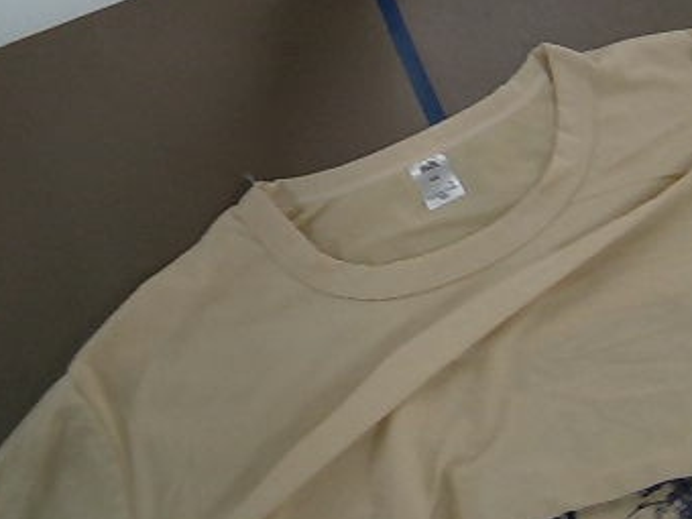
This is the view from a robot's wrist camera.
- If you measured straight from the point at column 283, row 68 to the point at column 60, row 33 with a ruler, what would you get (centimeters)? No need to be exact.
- Approximately 14 cm.
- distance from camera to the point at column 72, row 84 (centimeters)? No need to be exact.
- Its depth is about 52 cm.
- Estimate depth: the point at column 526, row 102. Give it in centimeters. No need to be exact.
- 49 cm or so.
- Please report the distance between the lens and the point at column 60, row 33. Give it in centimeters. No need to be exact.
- Close to 53 cm.
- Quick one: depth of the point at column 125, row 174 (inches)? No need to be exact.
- About 20 in from the camera.
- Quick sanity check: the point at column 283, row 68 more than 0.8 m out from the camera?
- No
